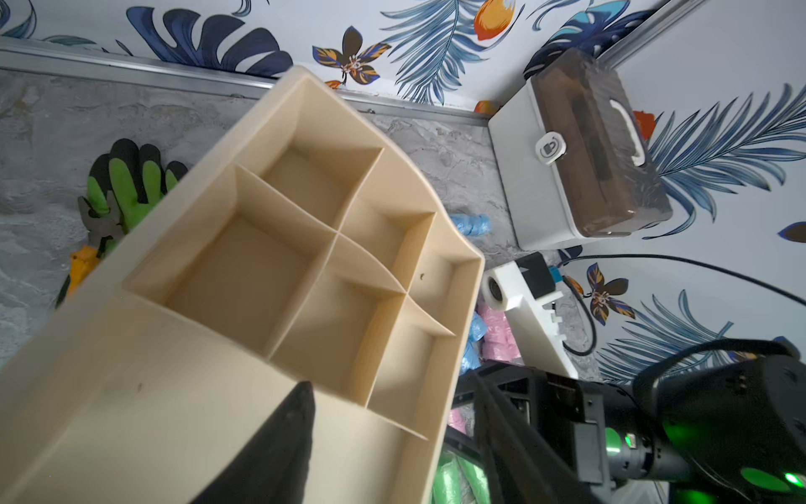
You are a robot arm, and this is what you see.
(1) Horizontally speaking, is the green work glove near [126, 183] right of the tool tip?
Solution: no
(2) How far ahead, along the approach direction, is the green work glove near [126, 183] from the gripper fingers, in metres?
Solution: Estimated 0.235 metres.
